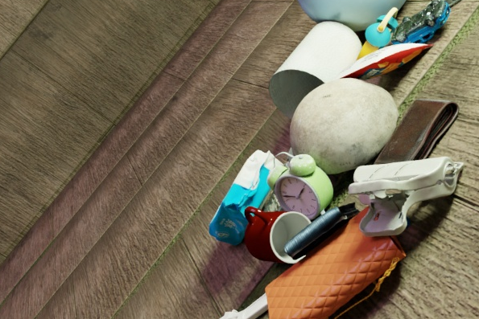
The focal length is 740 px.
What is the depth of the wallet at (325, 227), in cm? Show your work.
Opposite edges: (287, 255), (353, 203)
Real size ~ 10.9 cm
Size in the image = sqrt((353 - 287)**2 + (255 - 203)**2) = 84 px
Distance = focal length * real size / size in the image = 740 * 10.9 / 84 = 96.0 cm
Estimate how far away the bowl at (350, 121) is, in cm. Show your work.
Opposite edges: (289, 126), (396, 126)
Real size ~ 16.2 cm
Size in the image = 396 - 289 = 107 px
Distance = focal length * real size / size in the image = 740 * 16.2 / 107 = 112.0 cm
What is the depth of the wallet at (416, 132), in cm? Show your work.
Opposite edges: (374, 163), (456, 104)
Real size ~ 14.0 cm
Size in the image = sqrt((456 - 374)**2 + (163 - 104)**2) = 101 px
Distance = focal length * real size / size in the image = 740 * 14.0 / 101 = 102.6 cm
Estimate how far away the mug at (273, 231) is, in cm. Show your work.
Opposite edges: (247, 220), (310, 220)
Real size ~ 9.2 cm
Size in the image = 310 - 247 = 63 px
Distance = focal length * real size / size in the image = 740 * 9.2 / 63 = 108.1 cm
